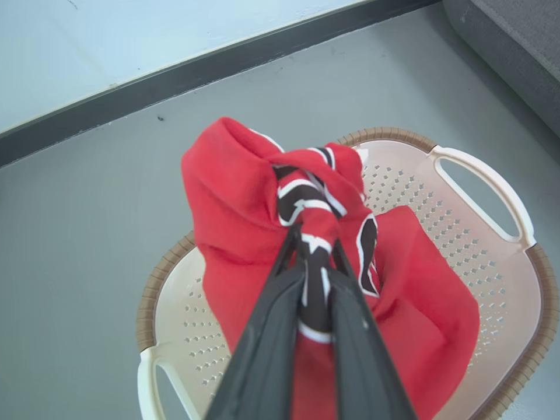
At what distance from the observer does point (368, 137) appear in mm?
280

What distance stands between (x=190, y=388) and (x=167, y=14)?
1.533 ft

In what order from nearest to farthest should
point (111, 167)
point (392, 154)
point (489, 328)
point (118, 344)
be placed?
1. point (489, 328)
2. point (392, 154)
3. point (118, 344)
4. point (111, 167)

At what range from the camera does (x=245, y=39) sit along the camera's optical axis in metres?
0.492

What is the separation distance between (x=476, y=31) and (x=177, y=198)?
1.687 ft

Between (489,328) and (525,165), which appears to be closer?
(489,328)

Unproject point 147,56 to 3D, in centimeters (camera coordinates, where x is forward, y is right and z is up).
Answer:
(45.6, -20.1, 23.5)

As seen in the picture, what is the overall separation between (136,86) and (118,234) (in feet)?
0.793

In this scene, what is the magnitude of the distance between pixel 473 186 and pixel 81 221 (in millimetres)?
575

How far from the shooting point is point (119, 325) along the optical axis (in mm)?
373

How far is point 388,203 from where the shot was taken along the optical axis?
33.1 centimetres

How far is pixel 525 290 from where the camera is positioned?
0.678ft

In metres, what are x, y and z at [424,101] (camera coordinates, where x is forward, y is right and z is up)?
(0.458, 0.245, 0.185)

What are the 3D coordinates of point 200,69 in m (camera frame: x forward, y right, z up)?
(0.495, -0.130, 0.235)

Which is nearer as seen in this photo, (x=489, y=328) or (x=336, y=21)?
(x=489, y=328)

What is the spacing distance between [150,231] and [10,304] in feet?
0.683

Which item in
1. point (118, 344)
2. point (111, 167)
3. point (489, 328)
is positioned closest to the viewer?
point (489, 328)

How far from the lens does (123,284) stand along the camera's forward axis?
391mm

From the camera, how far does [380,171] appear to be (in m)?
0.311

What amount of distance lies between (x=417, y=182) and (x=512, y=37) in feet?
0.857

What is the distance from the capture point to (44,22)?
1.200 ft

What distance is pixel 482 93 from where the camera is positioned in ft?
1.485

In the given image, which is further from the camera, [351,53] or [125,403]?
[351,53]
